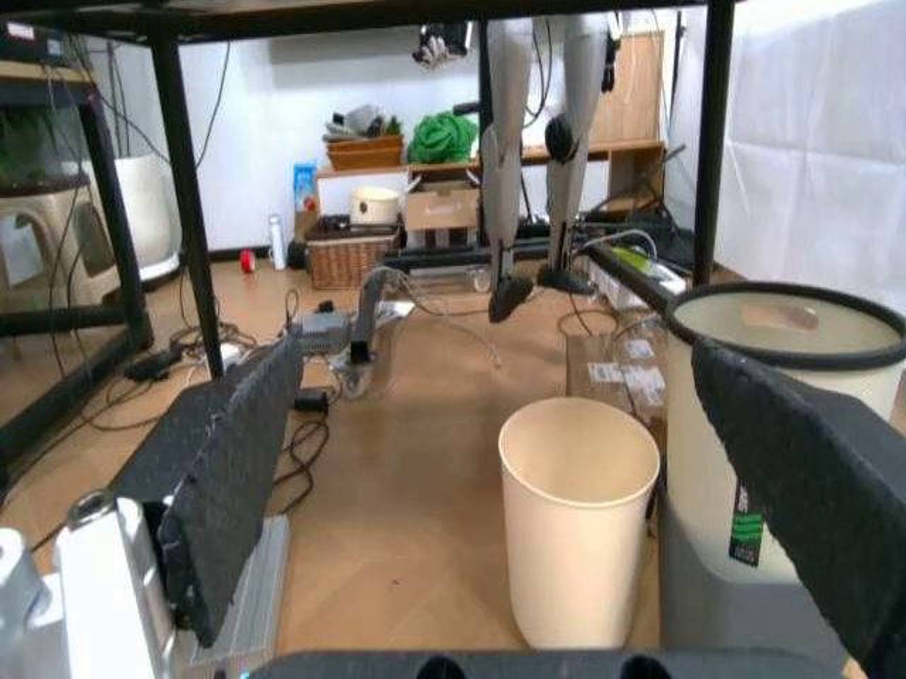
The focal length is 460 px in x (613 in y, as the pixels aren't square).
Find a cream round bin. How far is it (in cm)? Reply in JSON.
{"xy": [579, 517], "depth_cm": 56.8}
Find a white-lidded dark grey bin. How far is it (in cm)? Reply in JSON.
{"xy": [708, 467], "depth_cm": 49.4}
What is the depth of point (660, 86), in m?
2.24
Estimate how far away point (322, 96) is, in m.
2.48
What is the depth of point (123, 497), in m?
0.07
